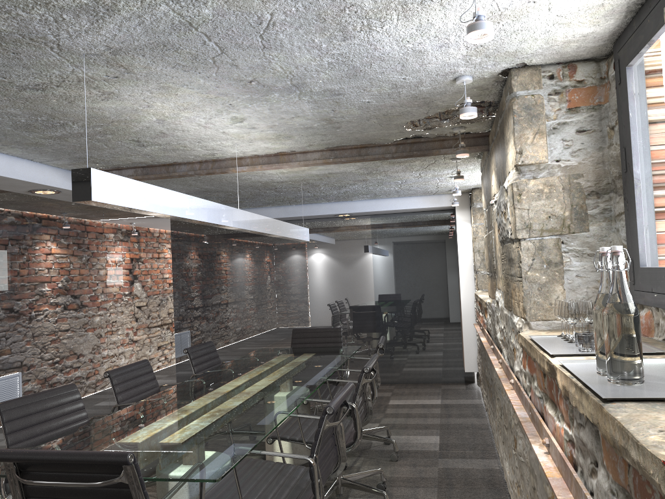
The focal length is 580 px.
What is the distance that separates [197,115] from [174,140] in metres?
0.54

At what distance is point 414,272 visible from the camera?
678 centimetres

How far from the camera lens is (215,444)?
2207mm

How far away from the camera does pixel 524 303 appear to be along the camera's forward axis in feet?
7.69

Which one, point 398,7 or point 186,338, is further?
point 186,338

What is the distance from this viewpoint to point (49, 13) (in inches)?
67.0

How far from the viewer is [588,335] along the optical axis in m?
1.66

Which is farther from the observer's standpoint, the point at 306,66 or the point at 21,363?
the point at 21,363

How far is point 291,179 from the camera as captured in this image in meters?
4.89

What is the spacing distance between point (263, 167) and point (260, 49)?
1779mm

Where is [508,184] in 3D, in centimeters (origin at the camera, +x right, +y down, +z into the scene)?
(76, -28, 247)

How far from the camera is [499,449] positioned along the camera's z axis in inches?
153

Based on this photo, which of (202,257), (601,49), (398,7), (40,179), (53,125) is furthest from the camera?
(202,257)

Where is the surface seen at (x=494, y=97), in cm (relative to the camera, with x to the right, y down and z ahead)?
(78, -73, 278)

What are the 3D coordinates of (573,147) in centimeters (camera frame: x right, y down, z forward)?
(96, -41, 231)

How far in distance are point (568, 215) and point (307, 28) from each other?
125 centimetres

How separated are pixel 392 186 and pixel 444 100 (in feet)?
9.26

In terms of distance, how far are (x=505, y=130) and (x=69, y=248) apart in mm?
4317

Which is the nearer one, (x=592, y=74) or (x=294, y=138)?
(x=592, y=74)

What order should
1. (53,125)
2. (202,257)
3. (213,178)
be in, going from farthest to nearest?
1. (202,257)
2. (213,178)
3. (53,125)

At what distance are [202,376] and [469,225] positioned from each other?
11.9ft

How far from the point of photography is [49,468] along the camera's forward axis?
184cm

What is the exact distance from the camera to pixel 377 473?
3.47 m
